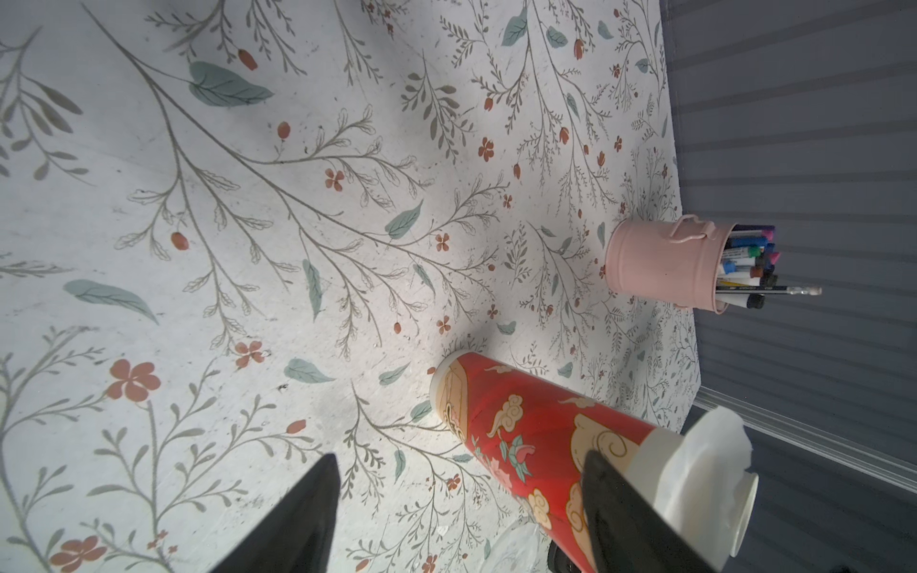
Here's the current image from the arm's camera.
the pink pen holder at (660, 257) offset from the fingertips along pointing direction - 270 millimetres
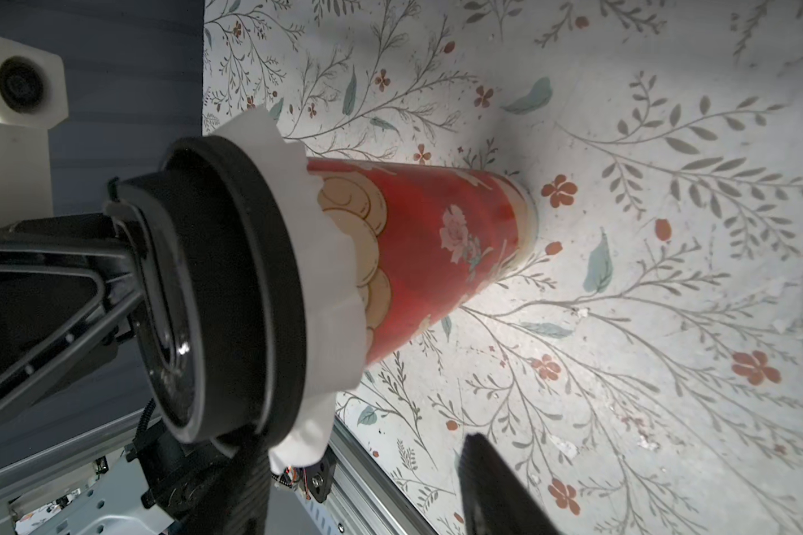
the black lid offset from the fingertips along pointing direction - 7 millimetres
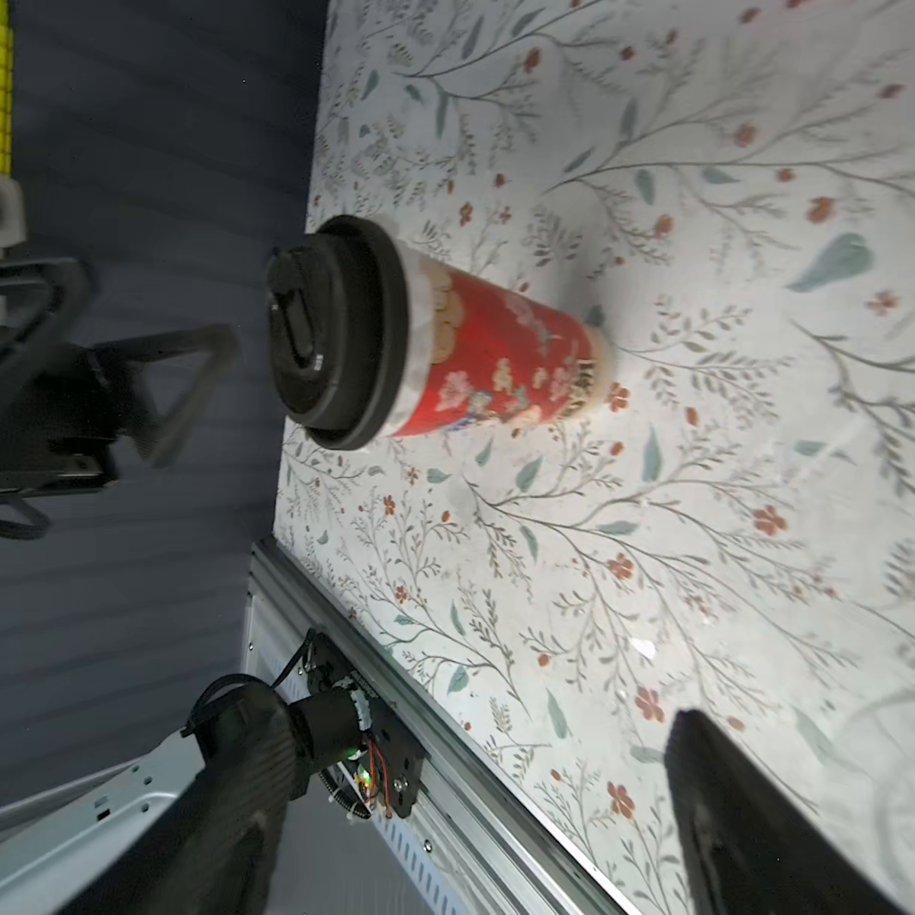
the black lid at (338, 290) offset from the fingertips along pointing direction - 125 millimetres
